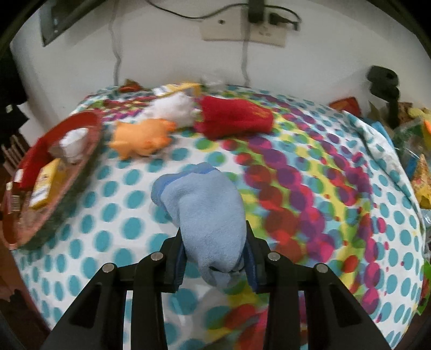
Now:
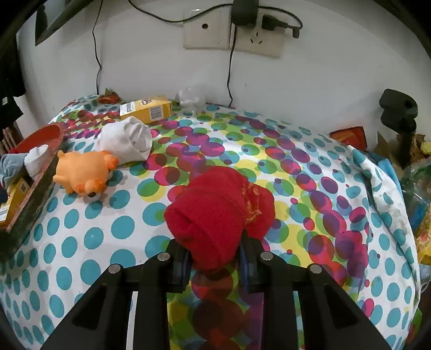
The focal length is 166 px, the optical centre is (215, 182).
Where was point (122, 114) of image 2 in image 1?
[159, 94]
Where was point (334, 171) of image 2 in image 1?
[335, 130]
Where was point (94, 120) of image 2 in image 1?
[123, 106]
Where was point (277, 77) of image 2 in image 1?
[283, 61]
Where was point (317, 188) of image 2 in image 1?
[324, 140]
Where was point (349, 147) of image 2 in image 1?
[345, 112]
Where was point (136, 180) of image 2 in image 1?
[189, 140]
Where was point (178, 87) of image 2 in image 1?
[200, 73]
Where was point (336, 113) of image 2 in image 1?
[332, 87]
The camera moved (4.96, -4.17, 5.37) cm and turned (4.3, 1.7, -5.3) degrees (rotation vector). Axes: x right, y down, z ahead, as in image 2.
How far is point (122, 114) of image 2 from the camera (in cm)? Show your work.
In image 1: (159, 94)
Lens distortion: too large to triangulate
Depth ≈ 21.6 cm
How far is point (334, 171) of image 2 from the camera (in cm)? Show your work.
In image 1: (335, 130)
Lens distortion: too large to triangulate
Depth ≈ 19.1 cm
